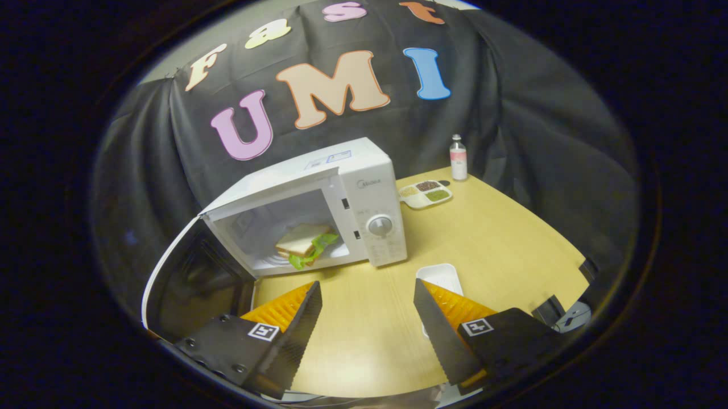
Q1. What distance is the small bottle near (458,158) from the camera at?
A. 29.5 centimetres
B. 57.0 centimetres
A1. B.

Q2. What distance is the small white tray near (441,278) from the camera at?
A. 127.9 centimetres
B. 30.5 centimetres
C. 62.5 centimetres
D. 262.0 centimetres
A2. B.

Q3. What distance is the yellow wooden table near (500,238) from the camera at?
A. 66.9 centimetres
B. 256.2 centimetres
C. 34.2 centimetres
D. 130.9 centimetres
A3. C.

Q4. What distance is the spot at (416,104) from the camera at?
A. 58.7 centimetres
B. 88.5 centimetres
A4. A.

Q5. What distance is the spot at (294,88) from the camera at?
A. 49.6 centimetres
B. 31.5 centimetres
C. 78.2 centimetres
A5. A.

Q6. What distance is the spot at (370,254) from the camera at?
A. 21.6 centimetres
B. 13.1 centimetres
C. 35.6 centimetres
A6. C.

